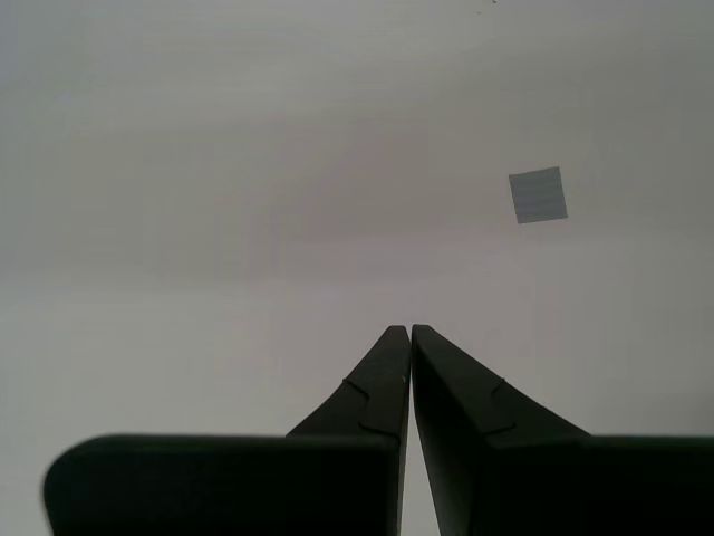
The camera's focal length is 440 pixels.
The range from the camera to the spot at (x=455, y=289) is 195 millimetres.
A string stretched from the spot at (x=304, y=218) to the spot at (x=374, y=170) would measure 39 millimetres.
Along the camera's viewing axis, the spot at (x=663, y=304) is 193 millimetres out.
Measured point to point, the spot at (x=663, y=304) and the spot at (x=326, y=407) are 189 millimetres apart.
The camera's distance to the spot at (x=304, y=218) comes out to 199 millimetres.
